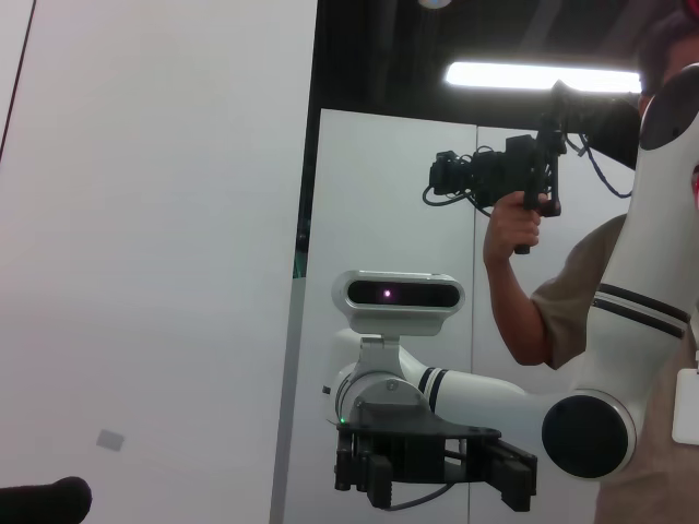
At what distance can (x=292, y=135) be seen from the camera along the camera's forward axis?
961mm

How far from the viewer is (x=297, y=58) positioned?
3.266 feet

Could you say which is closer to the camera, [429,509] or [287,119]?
[287,119]

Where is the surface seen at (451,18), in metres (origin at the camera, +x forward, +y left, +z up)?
(4.099, -0.668, 1.514)

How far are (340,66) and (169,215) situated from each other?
3930 mm

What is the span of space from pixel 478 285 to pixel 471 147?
35.0 centimetres

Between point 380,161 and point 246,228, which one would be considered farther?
point 380,161

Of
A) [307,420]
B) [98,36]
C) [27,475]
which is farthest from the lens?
[307,420]

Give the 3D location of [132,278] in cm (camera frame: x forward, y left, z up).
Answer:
(85.7, 26.9, -1.8)

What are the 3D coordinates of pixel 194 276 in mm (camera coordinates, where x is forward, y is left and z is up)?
(875, 194, -15)

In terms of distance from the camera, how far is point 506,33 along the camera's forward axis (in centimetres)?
423.4

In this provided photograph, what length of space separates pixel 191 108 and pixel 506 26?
145.17 inches

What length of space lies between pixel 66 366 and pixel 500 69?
12.741ft

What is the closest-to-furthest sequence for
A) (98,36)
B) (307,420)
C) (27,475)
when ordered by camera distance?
(27,475) < (98,36) < (307,420)

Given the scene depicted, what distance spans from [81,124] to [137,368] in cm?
33.4

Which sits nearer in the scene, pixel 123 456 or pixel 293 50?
pixel 123 456

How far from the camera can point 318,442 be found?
1441 mm

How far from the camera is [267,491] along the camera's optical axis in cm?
83.0

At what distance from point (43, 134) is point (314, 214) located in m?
0.762

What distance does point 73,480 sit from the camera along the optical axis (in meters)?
0.461

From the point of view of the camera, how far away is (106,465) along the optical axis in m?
0.795

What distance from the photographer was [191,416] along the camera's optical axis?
0.830 m

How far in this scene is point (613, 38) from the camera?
166.74 inches
